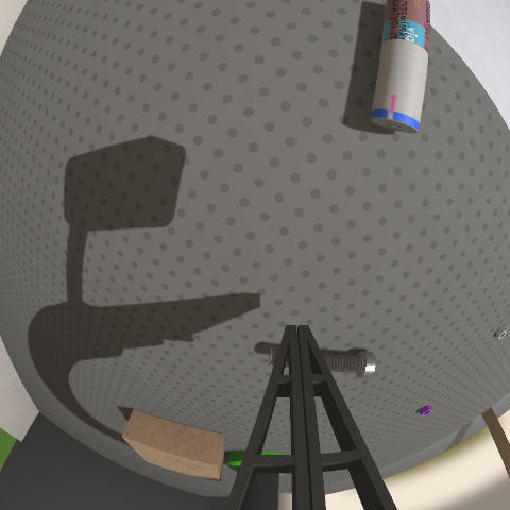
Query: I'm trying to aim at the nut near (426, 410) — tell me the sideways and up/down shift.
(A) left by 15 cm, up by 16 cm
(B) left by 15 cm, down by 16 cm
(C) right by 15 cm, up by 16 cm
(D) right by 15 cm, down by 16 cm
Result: D
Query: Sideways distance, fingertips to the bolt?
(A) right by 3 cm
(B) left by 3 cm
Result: A
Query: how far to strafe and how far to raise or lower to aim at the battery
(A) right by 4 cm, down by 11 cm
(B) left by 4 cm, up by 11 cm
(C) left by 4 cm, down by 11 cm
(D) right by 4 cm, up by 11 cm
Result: D
